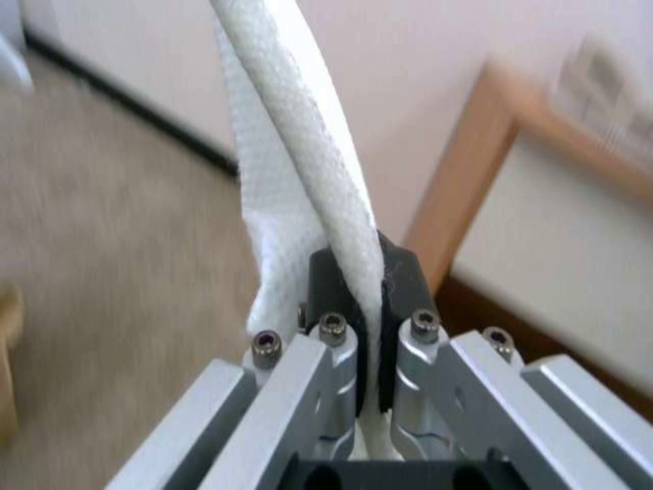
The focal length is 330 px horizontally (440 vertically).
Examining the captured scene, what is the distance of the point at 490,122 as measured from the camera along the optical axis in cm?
42.1

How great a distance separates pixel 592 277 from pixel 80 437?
63.9cm

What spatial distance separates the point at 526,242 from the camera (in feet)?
1.261

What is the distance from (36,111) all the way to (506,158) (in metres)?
0.979

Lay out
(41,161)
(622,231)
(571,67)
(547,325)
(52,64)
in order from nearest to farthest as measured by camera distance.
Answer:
(622,231)
(547,325)
(571,67)
(41,161)
(52,64)

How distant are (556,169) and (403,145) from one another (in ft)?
1.279

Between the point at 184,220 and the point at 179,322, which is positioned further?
the point at 184,220

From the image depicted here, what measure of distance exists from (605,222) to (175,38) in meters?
0.852

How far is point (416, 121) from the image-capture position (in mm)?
685

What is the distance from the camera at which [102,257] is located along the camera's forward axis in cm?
58.9

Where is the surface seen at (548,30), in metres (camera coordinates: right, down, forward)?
(0.378, -0.276, 0.565)

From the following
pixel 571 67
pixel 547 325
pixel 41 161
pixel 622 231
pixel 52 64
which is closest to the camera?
pixel 622 231

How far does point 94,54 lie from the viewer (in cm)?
86.3

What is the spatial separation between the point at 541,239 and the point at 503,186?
0.217 feet

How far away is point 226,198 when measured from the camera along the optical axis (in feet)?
2.675

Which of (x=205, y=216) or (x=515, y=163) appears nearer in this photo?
(x=515, y=163)

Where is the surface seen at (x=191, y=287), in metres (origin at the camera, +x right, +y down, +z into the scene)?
(-0.256, 0.060, 0.618)

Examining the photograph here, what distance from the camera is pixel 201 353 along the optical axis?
1.788ft

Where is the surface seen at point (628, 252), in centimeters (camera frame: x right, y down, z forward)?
(32.3, 0.6, 35.4)

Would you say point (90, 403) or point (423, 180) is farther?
point (423, 180)

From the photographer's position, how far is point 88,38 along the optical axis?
33.43 inches

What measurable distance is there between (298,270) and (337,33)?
627 millimetres

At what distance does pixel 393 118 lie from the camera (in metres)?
0.696
